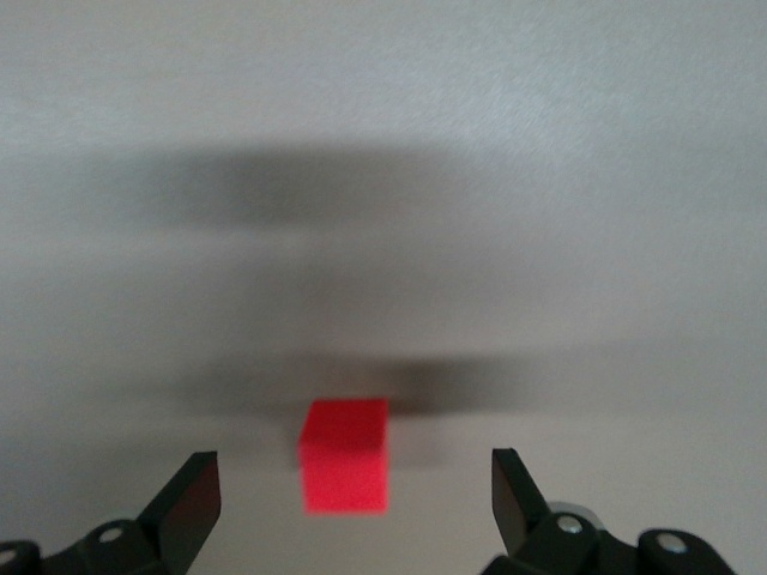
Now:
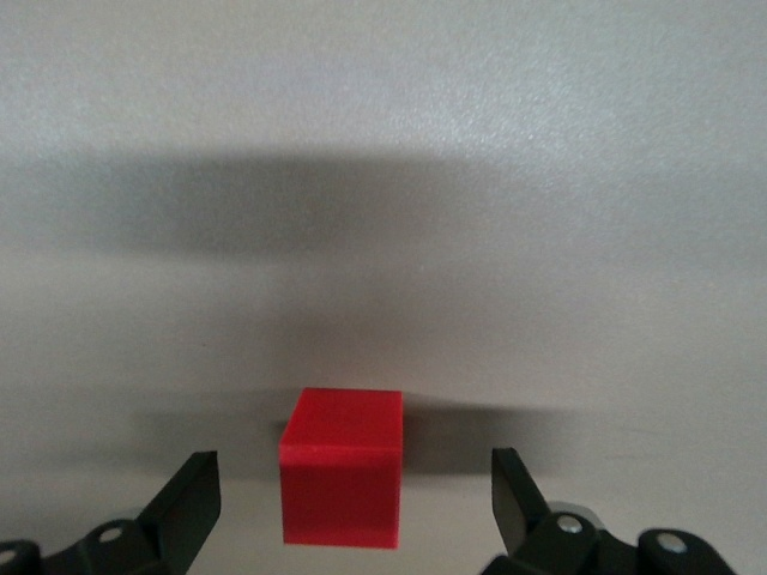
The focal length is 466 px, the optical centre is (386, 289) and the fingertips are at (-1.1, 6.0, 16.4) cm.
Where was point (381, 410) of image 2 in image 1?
[372, 416]
